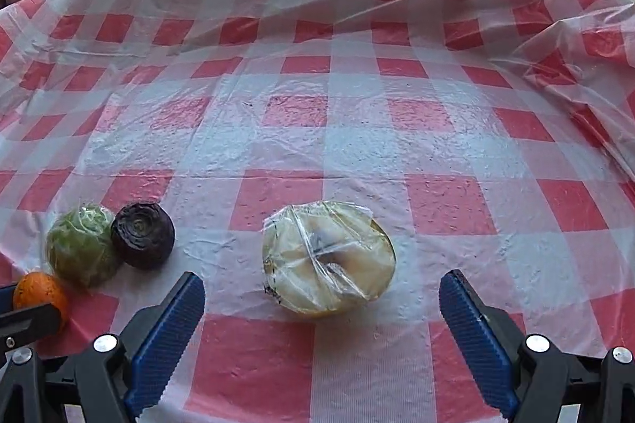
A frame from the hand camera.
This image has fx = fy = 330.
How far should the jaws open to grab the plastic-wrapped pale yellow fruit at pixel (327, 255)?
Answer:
6.0 centimetres
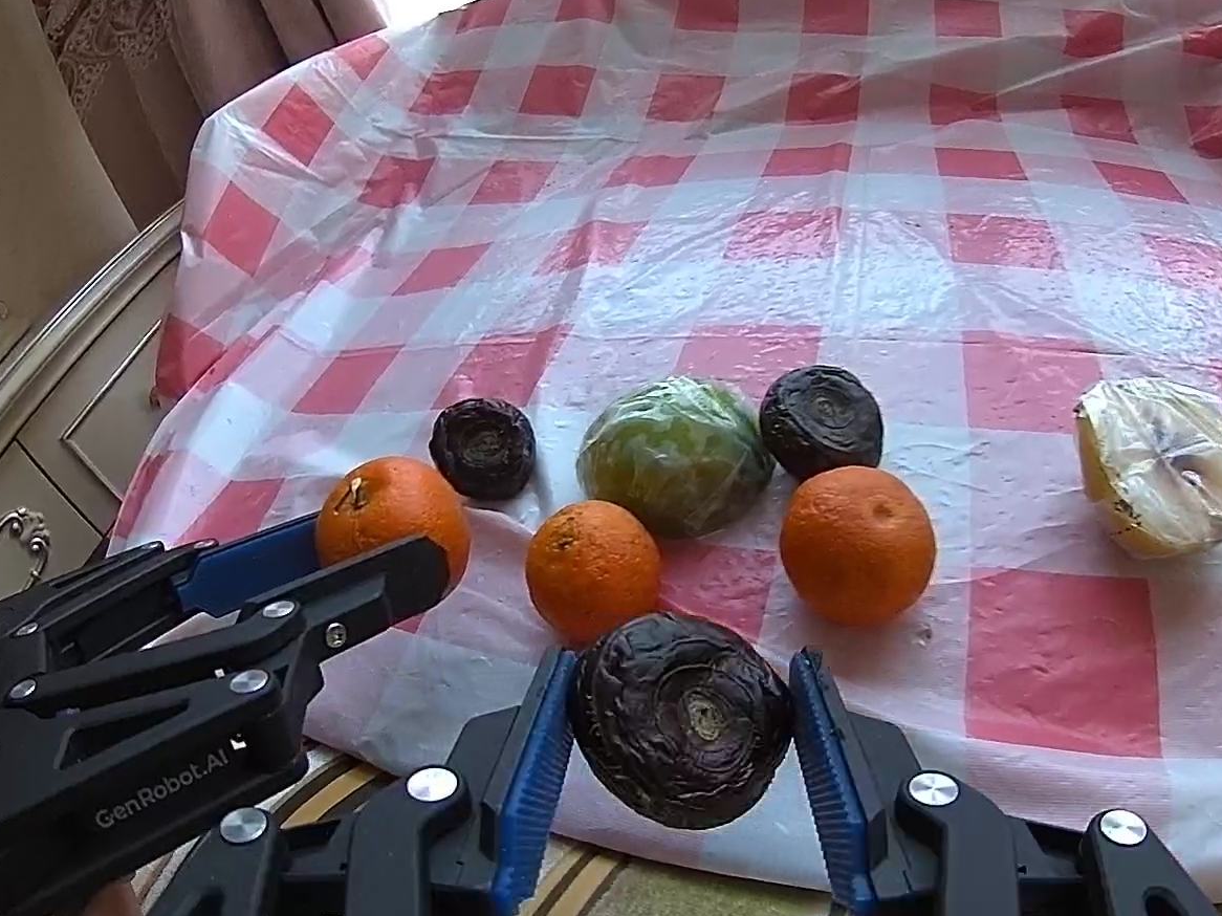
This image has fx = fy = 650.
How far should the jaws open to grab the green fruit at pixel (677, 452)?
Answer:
5.7 centimetres
